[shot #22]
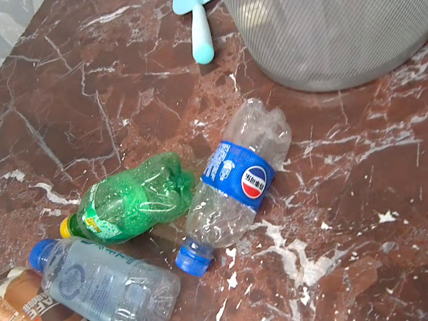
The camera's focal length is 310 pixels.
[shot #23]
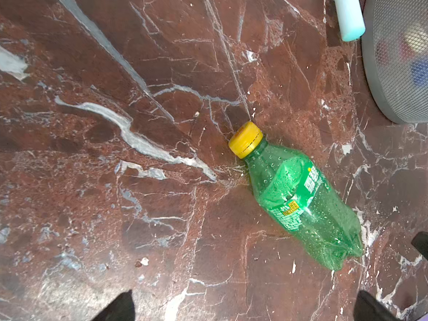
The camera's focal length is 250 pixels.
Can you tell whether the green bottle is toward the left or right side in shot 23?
right
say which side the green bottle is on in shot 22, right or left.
left
